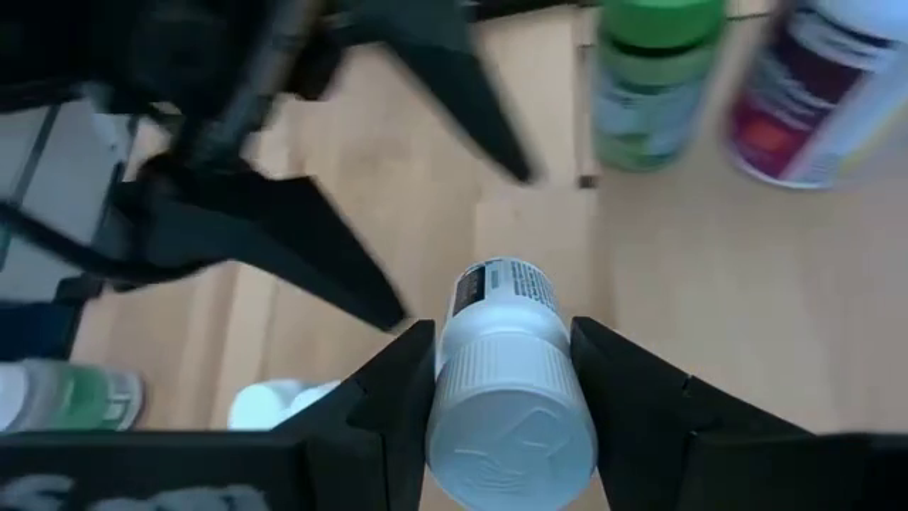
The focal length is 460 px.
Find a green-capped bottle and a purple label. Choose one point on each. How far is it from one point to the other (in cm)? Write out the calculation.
Green-capped bottle: at (651, 74), depth ≈ 16.6 cm
Purple label: at (826, 87), depth ≈ 15.0 cm
Difference across the image ≈ 5.2 cm
Depth difference = 16.6 − 15.0 = 1.6 cm
Straight-line distance = √(difference across the image² + depth difference²) = √(5.2² + 1.6²) = 5.4 cm
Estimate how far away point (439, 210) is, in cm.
41.2
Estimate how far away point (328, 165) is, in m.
0.460
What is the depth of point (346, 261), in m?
0.135
